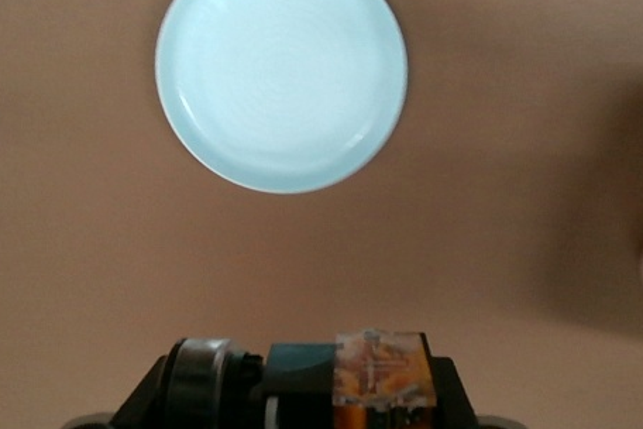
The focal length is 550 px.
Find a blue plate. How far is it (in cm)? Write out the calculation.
Pixel: (281, 64)
Endpoints: (155, 69), (408, 69)
Apparent size = 408 − 155 = 253 px
Physical size ≈ 18.8 cm
Distance from the camera = focal length × physical size ÷ apparent size = 550 × 18.8 ÷ 253 = 40.9 cm
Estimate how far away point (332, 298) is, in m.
0.509
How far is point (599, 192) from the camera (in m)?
0.486
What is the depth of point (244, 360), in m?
0.138
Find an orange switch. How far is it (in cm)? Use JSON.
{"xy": [356, 415], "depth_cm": 11.9}
